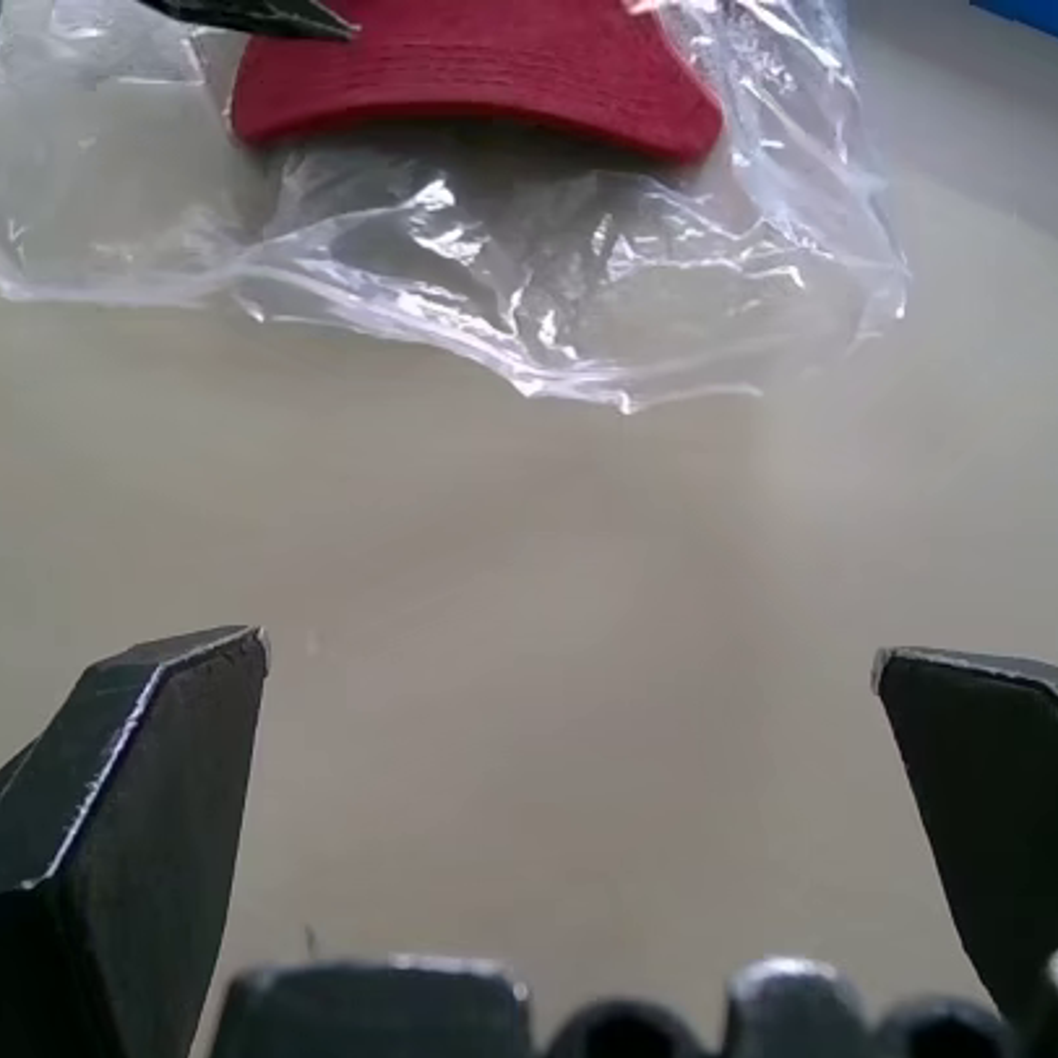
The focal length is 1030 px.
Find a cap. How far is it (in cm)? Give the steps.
Location: (459, 76)
Edge pixels: (240, 64), (703, 84)
Span in pixels = √((703 − 240)² + (84 − 64)²) = 463 px
Actual span ≈ 12.6 cm
Distance = focal length × actual span / span in pixels = 1030 × 12.6 / 463 = 28.0 cm
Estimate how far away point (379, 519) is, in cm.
19.7
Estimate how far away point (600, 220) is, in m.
0.252
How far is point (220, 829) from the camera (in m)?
0.085
